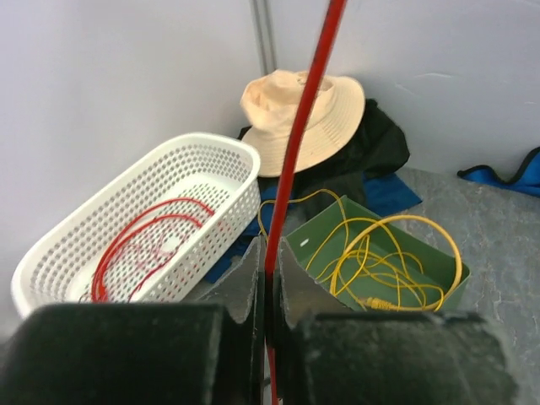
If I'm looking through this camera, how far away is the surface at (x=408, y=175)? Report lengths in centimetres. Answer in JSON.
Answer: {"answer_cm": 62.5}
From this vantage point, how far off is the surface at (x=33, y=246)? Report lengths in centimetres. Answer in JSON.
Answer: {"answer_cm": 47.4}
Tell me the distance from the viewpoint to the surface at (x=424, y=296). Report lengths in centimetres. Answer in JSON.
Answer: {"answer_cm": 40.5}
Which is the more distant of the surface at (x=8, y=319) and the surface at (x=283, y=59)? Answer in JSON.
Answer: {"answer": "surface at (x=283, y=59)"}
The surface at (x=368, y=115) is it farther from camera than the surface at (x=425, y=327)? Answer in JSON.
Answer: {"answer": true}
